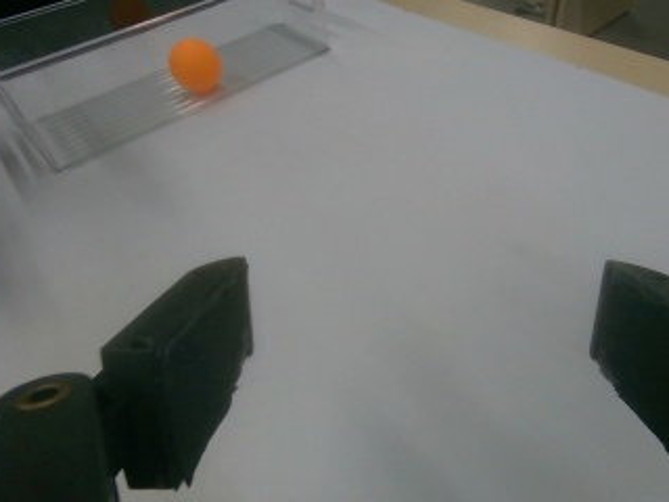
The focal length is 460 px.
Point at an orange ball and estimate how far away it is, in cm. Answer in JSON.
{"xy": [193, 57], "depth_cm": 34.5}
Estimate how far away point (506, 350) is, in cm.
20.6
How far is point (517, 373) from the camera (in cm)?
19.8
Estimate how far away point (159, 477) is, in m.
0.07
